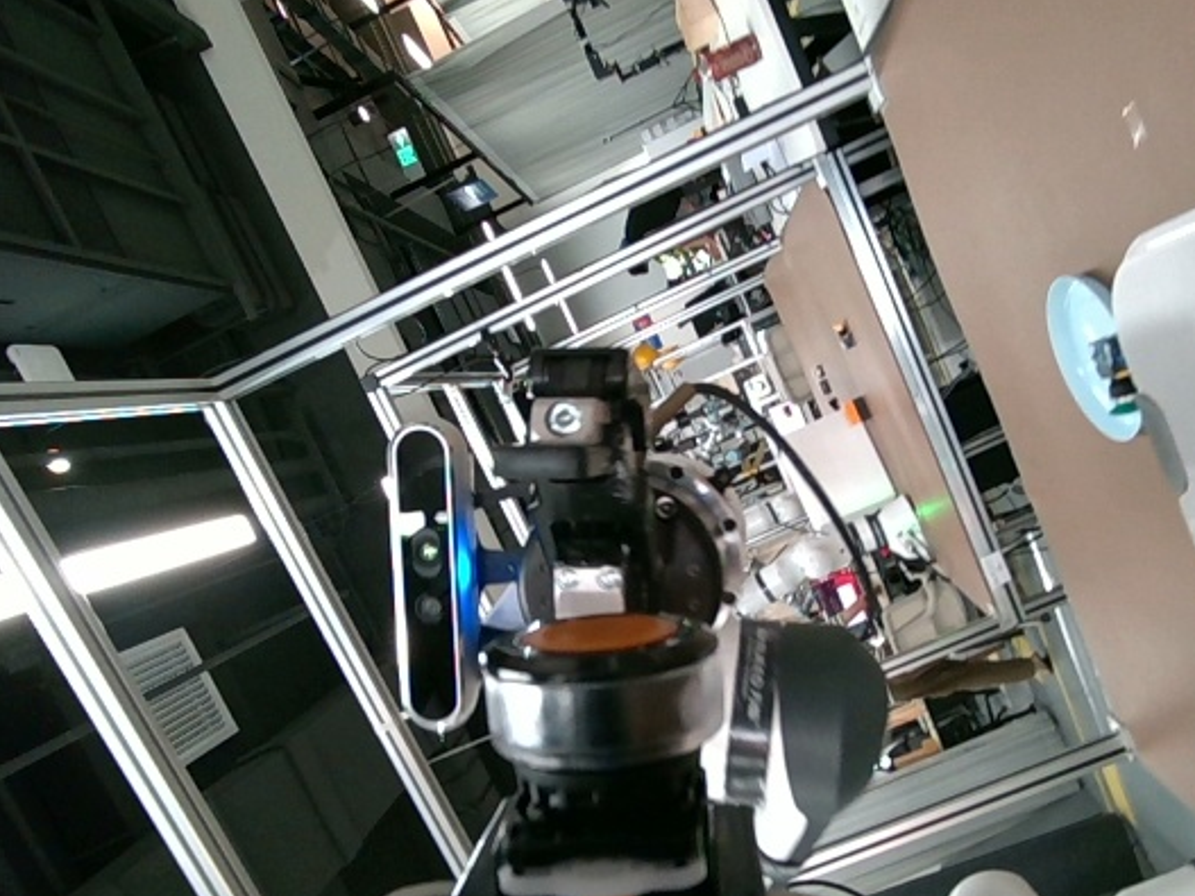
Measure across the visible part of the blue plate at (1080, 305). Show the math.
True size ~ 18.1 cm
Edges: (1070, 277), (1111, 437)
Apparent size = sqrt((1111 - 1070)**2 + (437 - 277)**2) = 165 px
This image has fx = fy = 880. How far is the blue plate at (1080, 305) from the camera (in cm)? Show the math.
Depth = focal length * true size / apparent size = 880 * 18.1 / 165 = 96.5 cm
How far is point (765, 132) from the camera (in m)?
1.367
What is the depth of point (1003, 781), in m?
1.557
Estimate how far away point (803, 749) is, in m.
0.346
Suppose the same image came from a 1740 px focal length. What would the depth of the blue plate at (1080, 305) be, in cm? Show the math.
Depth = focal length * true size / apparent size = 1740 * 18.1 / 165 = 190.9 cm
